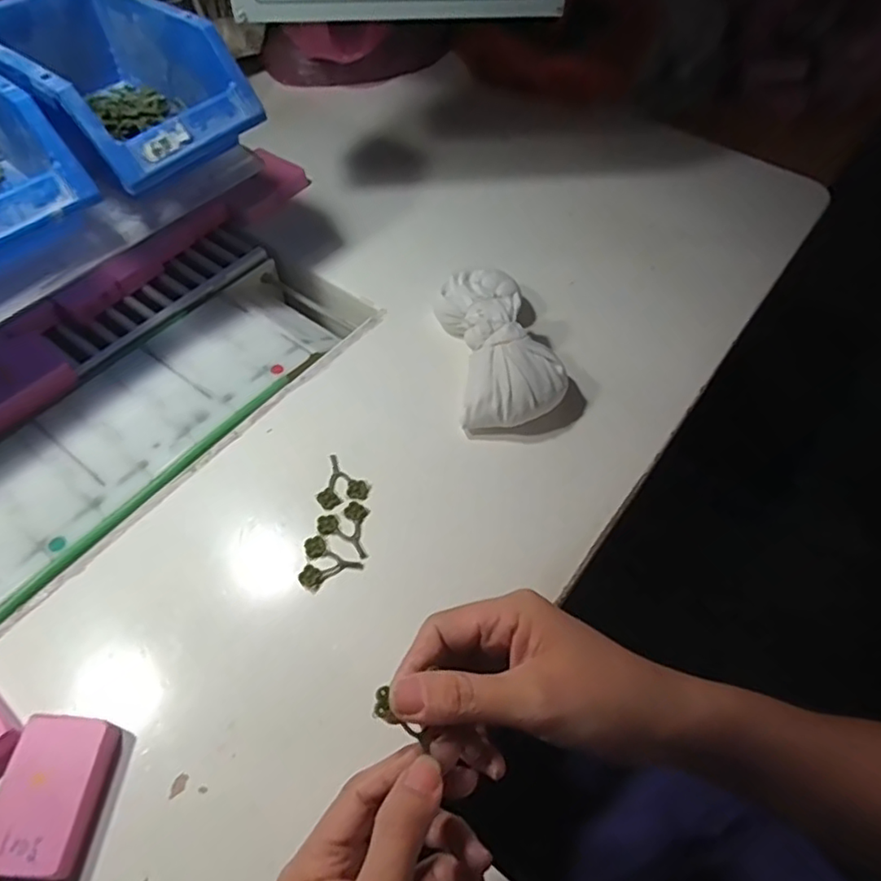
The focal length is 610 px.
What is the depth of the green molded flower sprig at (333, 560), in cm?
39.3
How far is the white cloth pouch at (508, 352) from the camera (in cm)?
48.1
